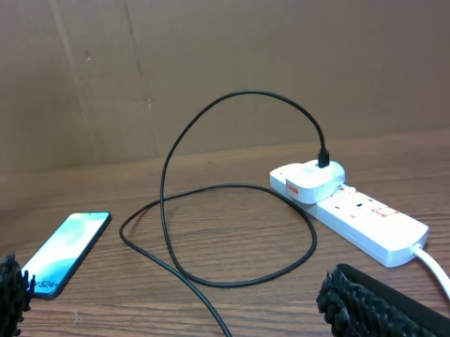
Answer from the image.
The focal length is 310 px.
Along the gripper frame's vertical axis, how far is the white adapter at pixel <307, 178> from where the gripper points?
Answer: down: 9.4 centimetres
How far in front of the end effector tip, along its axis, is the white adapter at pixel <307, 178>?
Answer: 26.0 centimetres
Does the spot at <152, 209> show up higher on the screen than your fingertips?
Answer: yes
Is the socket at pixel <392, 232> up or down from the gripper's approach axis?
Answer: down
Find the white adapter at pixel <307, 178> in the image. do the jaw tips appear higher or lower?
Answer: lower
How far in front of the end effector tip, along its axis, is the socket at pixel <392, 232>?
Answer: 17.8 centimetres
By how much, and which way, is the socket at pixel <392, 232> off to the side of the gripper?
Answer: right: 20.9 centimetres
